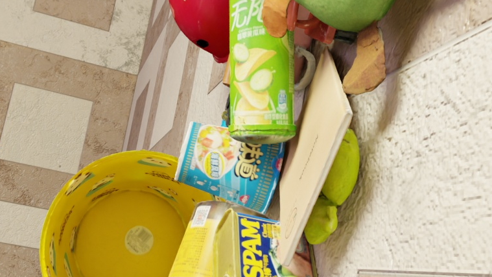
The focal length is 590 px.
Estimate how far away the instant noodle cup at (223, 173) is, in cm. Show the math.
Opposite edges: (180, 151), (278, 180)
Physical span ≈ 11.8 cm
Apparent span = √((278 − 180)² + (180 − 151)²) = 102 px
Distance from the camera = focal length × physical span ÷ apparent span = 590 × 11.8 ÷ 102 = 68.3 cm
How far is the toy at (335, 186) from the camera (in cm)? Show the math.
Opposite edges: (356, 137), (310, 244)
Physical span ≈ 10.2 cm
Apparent span = √((356 − 310)² + (244 − 137)²) = 116 px
Distance from the camera = focal length × physical span ÷ apparent span = 590 × 10.2 ÷ 116 = 51.9 cm
